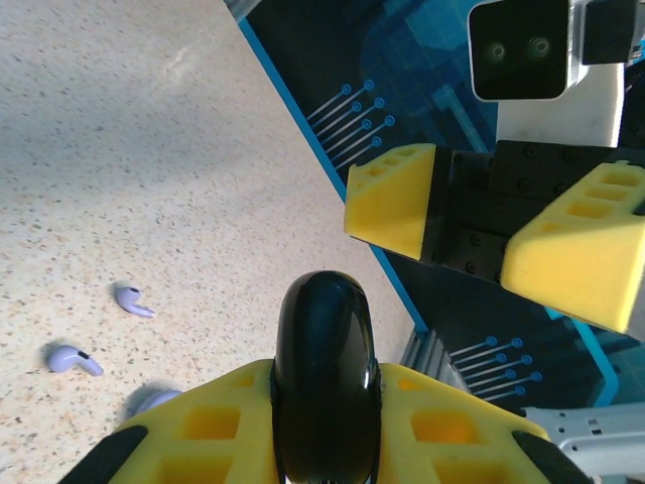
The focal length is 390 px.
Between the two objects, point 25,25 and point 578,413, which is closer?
point 25,25

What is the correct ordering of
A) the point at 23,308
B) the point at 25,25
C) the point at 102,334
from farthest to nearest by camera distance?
the point at 25,25
the point at 102,334
the point at 23,308

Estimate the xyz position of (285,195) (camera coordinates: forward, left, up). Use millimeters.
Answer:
(553, 52, 65)

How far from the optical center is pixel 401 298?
740 millimetres

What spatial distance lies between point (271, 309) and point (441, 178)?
274mm

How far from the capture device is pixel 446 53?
0.64m

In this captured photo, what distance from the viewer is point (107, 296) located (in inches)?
11.24

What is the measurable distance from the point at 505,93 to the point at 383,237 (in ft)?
0.27

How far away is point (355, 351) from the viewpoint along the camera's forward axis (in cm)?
7.4

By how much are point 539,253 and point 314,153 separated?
0.65 meters

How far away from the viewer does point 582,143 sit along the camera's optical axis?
173 mm

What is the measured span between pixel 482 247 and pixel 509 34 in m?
0.10

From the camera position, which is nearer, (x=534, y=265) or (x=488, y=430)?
(x=488, y=430)

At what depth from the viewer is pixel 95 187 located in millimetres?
319

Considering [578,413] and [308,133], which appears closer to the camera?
[578,413]

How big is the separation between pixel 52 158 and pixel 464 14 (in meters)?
0.61

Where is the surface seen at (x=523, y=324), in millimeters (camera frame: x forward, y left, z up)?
(696, -359, -148)

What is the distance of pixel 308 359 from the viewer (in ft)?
0.23

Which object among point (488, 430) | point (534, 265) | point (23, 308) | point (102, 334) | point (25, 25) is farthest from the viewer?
point (25, 25)

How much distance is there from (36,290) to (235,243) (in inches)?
7.80

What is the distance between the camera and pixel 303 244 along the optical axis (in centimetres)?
53.4

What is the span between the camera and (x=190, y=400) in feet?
0.23

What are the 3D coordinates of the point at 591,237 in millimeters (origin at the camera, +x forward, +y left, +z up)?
(103, -71, 1)
